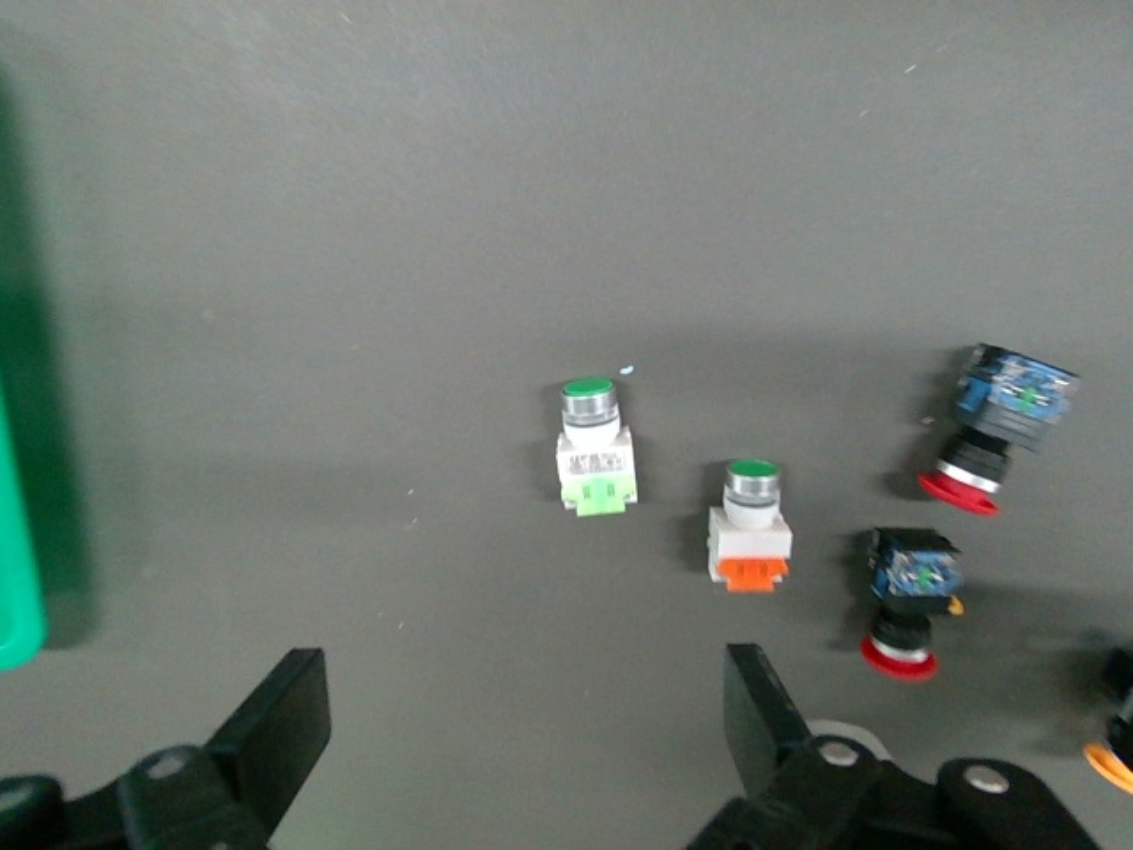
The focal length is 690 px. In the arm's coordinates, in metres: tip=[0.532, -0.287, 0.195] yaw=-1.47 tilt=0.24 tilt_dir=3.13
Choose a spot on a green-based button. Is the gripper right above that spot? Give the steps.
Green-based button: at (595, 447)
Going straight down, the gripper lands at: (559, 447)
Offset right in the image ≈ 0.018 m
Offset up in the image ≈ 0.000 m
Image right, in the arm's axes = (cos(yaw), sin(yaw)) = (cos(-1.47), sin(-1.47)) = (0.101, -0.995)
Image up, in the arm's axes = (-sin(yaw), cos(yaw)) = (0.995, 0.101)
Move = offset right × image right + offset up × image up = 0.018 × (0.101, -0.995) + 0.000 × (0.995, 0.101) = (0.002, -0.018) m
Goal = tip + move = (0.532, -0.287) + (0.002, -0.018) = (0.534, -0.305) m
Length of the move = √(0.002² + (-0.018)²) = 0.018 m
Lined up (within 0.02 m)? 0.018 < 0.02, so yes
